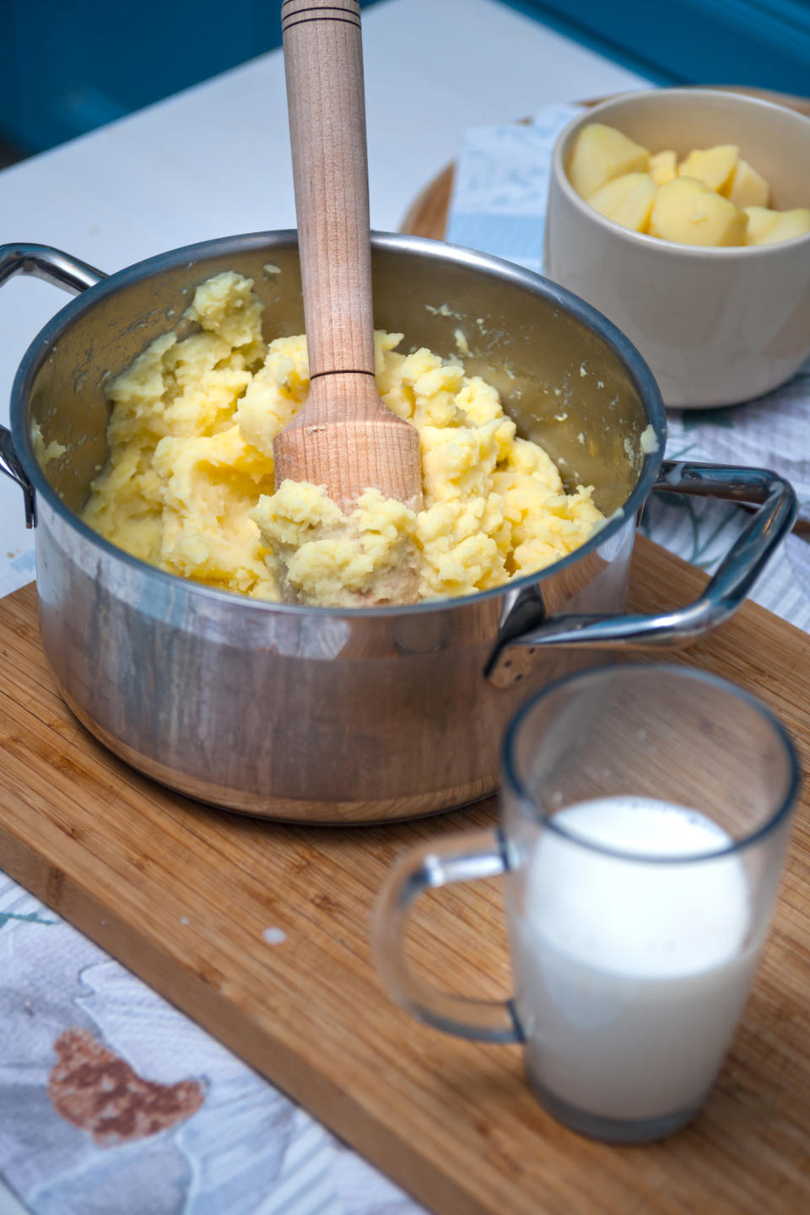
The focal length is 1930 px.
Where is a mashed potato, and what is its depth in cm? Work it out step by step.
Position in the image: (294, 527)
Edges: (108, 433), (600, 524)
Apparent span = √((600 - 108)² + (524 - 433)²) = 500 px
Actual span ≈ 16.0 cm
Distance from the camera = focal length · actual span / apparent span = 1930 · 16.0 / 500 = 61.8 cm
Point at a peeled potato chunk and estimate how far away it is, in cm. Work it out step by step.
Position in the image: (696, 215)
Edges: (654, 203), (744, 229)
Apparent span = √((744 - 654)² + (229 - 203)²) = 94 px
Actual span ≈ 3.3 cm
Distance from the camera = focal length · actual span / apparent span = 1930 · 3.3 / 94 = 67.8 cm
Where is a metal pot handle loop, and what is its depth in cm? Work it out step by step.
Position in the image: (715, 590)
Edges: (497, 684), (793, 490)
Apparent span = √((793 - 497)² + (684 - 490)²) = 354 px
Actual span ≈ 9.6 cm
Distance from the camera = focal length · actual span / apparent span = 1930 · 9.6 / 354 = 52.3 cm
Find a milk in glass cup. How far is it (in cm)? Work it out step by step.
Position in the image: (618, 891)
Edges: (560, 1120), (680, 668)
Apparent span = √((680 - 560)² + (1120 - 668)²) = 468 px
Actual span ≈ 11.3 cm
Distance from the camera = focal length · actual span / apparent span = 1930 · 11.3 / 468 = 46.6 cm
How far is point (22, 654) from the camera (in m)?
0.607
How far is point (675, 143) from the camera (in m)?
0.746
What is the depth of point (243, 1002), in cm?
51.0
